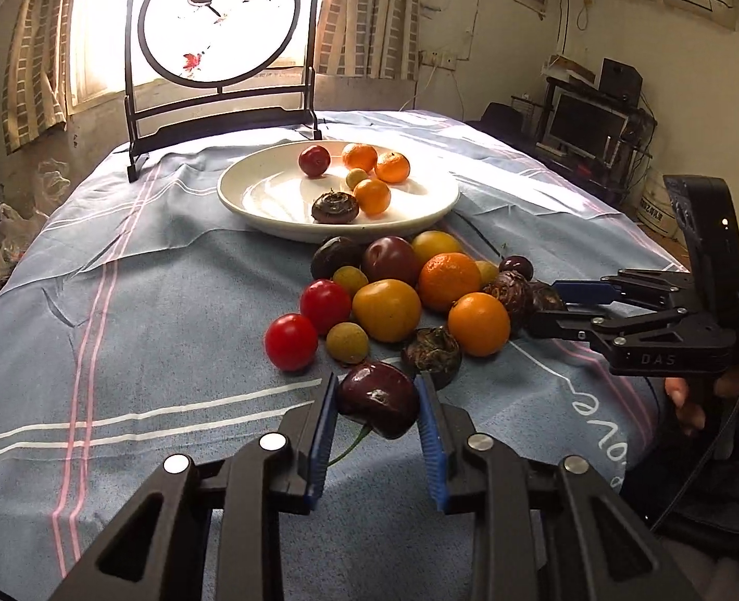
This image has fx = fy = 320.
* **camera range to the spot at (343, 134):** 0.593 meters.
* **the spot at (297, 258) vs the spot at (548, 242) closest:** The spot at (297, 258).
* **farther item, the spot at (210, 162) vs the spot at (311, 200):** The spot at (210, 162).
